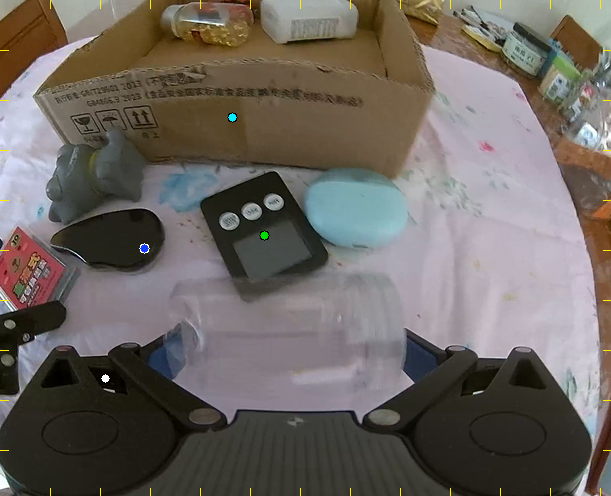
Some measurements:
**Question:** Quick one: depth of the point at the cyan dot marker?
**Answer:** 15.2 centimeters.

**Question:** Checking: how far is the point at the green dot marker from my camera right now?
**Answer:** 16.3 centimeters.

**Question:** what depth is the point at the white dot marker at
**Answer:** 7.2 centimeters.

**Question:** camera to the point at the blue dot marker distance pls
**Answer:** 15.0 centimeters.

